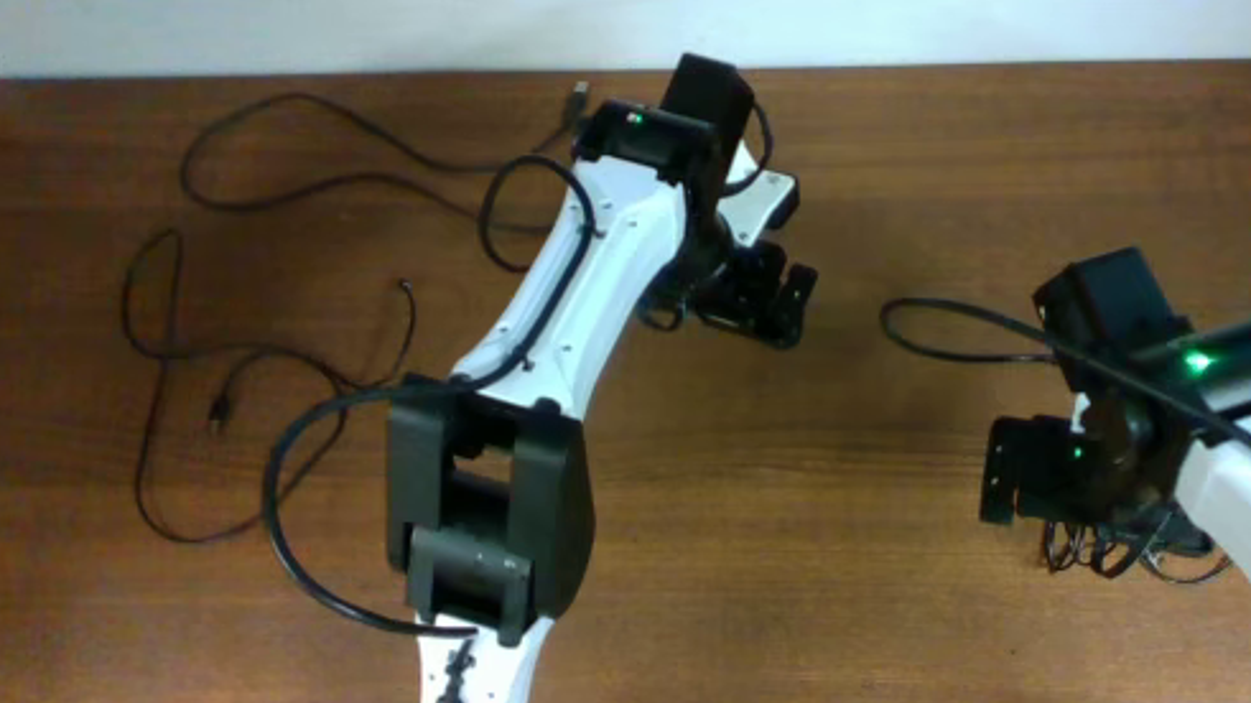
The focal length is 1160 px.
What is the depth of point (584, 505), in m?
0.594
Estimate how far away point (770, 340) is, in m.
0.835
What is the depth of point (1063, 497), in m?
0.701
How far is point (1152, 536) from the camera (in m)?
0.694
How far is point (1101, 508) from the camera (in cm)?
67.3
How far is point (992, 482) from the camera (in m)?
0.726
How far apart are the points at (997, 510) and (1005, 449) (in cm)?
3.9
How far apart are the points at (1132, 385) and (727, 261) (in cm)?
34.2
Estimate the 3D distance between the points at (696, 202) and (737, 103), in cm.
11.0
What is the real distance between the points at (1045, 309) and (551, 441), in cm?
28.4
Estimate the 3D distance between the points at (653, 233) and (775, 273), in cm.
19.7
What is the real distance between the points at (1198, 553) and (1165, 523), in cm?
3.6
